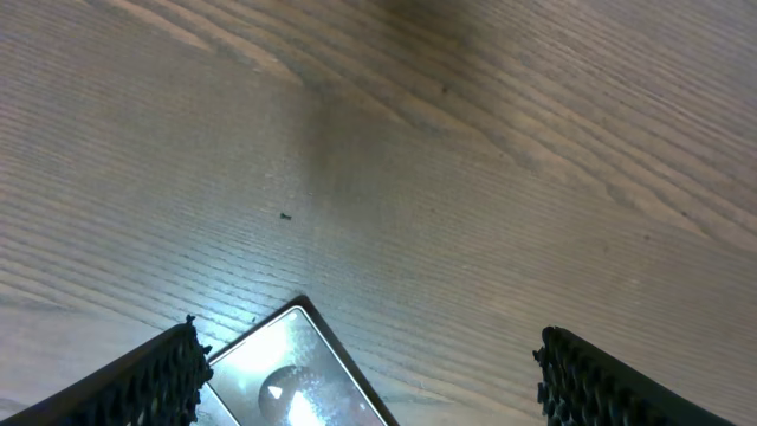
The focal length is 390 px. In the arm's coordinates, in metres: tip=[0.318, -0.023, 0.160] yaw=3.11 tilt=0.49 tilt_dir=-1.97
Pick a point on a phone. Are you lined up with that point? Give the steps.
Phone: at (288, 382)
Where the gripper would land: (331, 262)
Error right in the picture ≈ -0.028 m
Error up in the picture ≈ -0.081 m
Picture right, in the arm's axes = (cos(yaw), sin(yaw)) = (cos(3.11), sin(3.11)) = (-1.000, 0.032)
Picture up, in the arm's axes = (-sin(yaw), cos(yaw)) = (-0.032, -1.000)
Move = error right * picture right + error up * picture up = -0.028 * (-1.000, 0.032) + (-0.081) * (-0.032, -1.000) = (0.031, 0.080) m
Goal = tip + move = (0.318, -0.023) + (0.031, 0.080) = (0.349, 0.057) m
Distance to move = sqrt(0.031^2 + 0.080^2) = 0.086 m
Lined up (within 0.02 m)? 0.086 >= 0.02, so no
